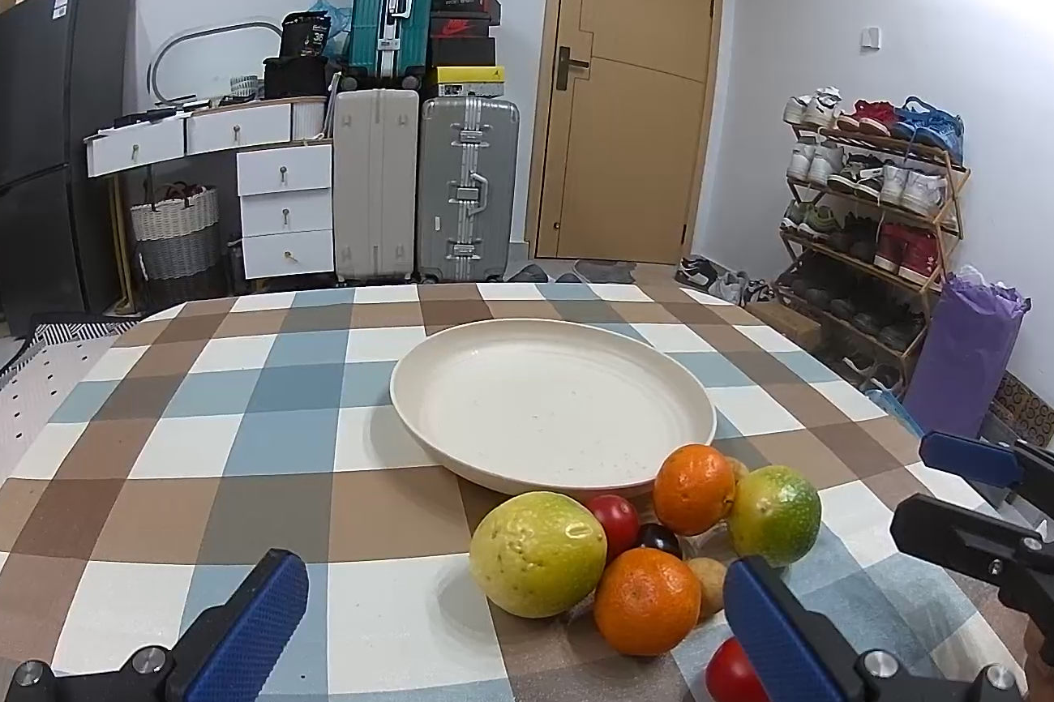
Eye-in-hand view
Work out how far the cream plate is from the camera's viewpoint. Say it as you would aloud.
Thirty-eight centimetres

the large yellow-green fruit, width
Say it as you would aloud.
Six centimetres

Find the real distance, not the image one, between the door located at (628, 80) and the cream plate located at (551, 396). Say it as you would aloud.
Three hundred nine centimetres

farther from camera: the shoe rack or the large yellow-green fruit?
The shoe rack

